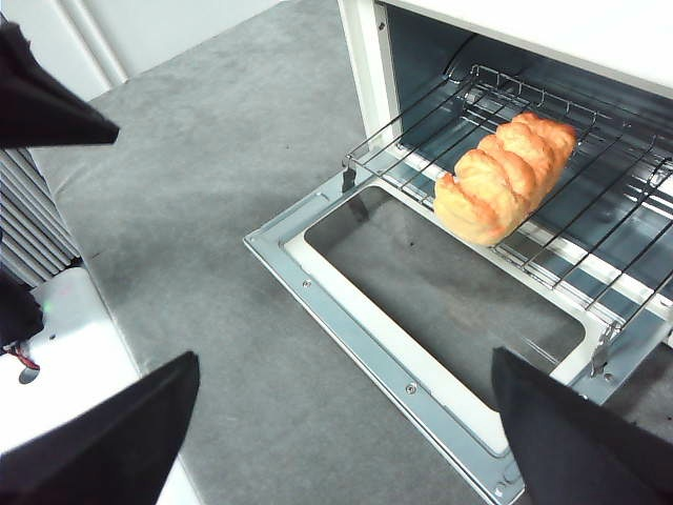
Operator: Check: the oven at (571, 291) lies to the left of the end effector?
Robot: no
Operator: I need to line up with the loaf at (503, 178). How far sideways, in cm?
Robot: 10.0 cm to the right
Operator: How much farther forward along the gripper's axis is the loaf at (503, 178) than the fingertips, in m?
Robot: 0.195 m
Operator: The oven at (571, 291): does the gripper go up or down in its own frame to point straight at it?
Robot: down
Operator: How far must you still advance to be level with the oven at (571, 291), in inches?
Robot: 8.0 in
